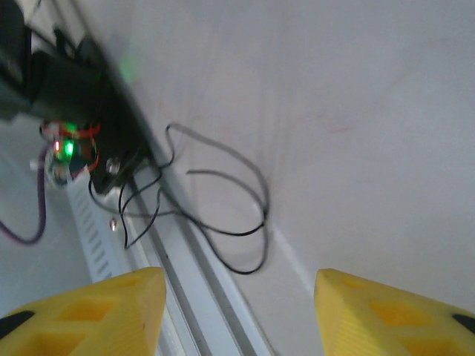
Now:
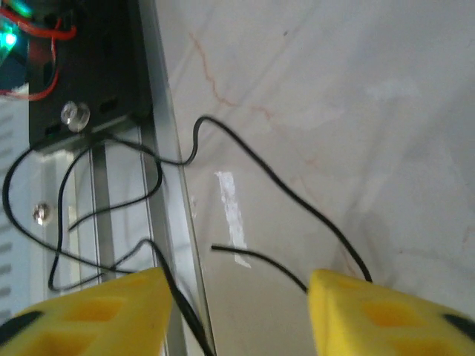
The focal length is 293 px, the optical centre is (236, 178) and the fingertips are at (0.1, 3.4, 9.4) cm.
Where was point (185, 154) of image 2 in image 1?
[171, 156]
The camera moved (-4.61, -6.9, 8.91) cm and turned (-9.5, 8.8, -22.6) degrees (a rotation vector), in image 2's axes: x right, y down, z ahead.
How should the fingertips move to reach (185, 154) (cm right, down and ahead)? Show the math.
Same point in image 1: (171, 156)
Lens distortion: small
Corrected for the turn = (171, 156) rotated by (9.5, -8.8, 22.6) degrees = (144, 70)
Parallax in y = 70 - 154 = -84 px
Pixels from centre = 70 - 178 = -108 px
Depth = (focal length × move down - pixels from centre × move ahead) / parallax = (293 × (-6.9) - (-108) × 8.91) / (-84) = (-2021.7 - (-962.28)) / (-84) = -1059.42 / (-84) = 12.6 cm
Right of the camera = (x - centre x) × depth / focal length = (185 - 236) × 12.6 / 293 = -2.2 cm
Down from the camera = (y - centre y) × depth / focal length = (154 - 178) × 12.6 / 293 = -1.0 cm
Offset = (right, down, depth) - fingertips = (-2.2, -1.0, 12.6) - (0.1, 3.4, 9.4) = (-2.3, -4.4, 3.2) cm
Between the fingers? no
